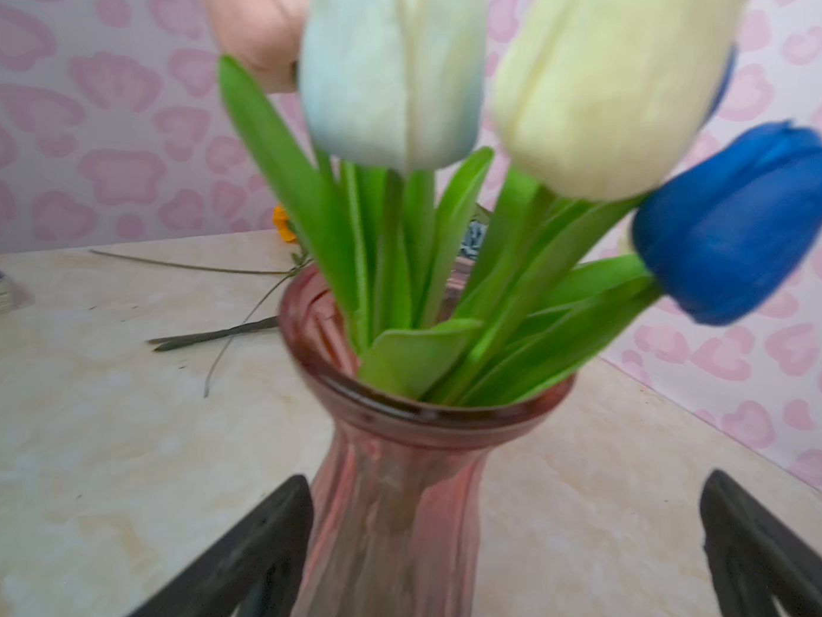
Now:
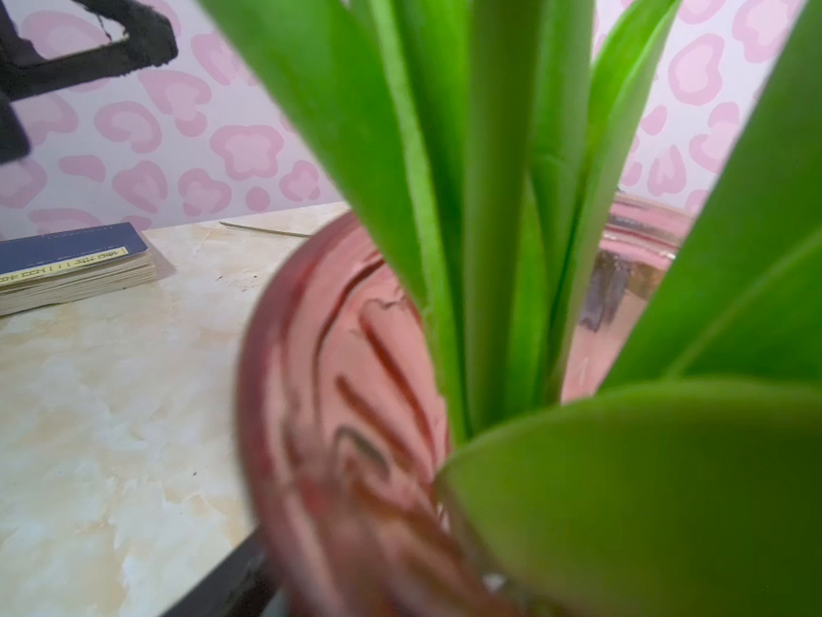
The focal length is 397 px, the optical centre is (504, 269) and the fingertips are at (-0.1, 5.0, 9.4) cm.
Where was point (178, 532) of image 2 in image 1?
[65, 549]
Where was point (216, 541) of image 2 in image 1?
[110, 552]
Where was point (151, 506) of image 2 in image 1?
[30, 529]
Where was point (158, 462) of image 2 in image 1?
[34, 489]
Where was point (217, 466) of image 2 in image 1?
[105, 487]
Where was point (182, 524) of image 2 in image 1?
[68, 541]
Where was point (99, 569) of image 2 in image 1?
out of view
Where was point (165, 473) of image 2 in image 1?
[43, 498]
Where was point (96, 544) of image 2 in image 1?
out of view
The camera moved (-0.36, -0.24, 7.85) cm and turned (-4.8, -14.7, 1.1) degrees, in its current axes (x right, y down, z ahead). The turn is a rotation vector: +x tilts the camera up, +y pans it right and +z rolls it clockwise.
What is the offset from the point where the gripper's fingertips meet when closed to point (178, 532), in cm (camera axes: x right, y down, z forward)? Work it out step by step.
Same point in image 1: (65, 549)
Lens distortion: small
Without the rotation = (65, 549) rotated by (4.8, 14.7, -1.1) degrees = (261, 460)
Parallax in x = 261 - 178 = 83 px
Pixels from centre = 261 - 504 = -243 px
Depth = (focal length * move right - pixels from centre * move ahead) / parallax = (397 * (-0.36) - (-243) * 7.85) / 83 = (-142.92 - (-1907.55)) / 83 = 1764.63 / 83 = 21.3 cm
Right of the camera: about -17.6 cm
Down from the camera: about 13.3 cm
From the fingertips = (right, down, depth) - fingertips = (-17.6, 13.3, 21.3) - (-0.1, 5.0, 9.4) = (-17.5, 8.3, 11.9) cm
Between the fingers? no
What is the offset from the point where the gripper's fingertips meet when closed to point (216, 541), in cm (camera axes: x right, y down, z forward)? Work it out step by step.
Same point in image 1: (110, 552)
Lens distortion: small
Without the rotation = (110, 552) rotated by (4.8, 14.7, -1.1) degrees = (290, 466)
Parallax in y = 466 - 541 = -75 px
Pixels from centre = 466 - 269 = 197 px
Depth = (focal length * move down - pixels from centre * move ahead) / parallax = (397 * (-0.24) - 197 * 7.85) / (-75) = (-95.28 - 1546.45) / (-75) = -1641.73 / (-75) = 21.9 cm
Right of the camera: about -16.0 cm
Down from the camera: about 14.0 cm
From the fingertips = (right, down, depth) - fingertips = (-16.0, 14.0, 21.9) - (-0.1, 5.0, 9.4) = (-15.9, 9.0, 12.5) cm
Between the fingers? no
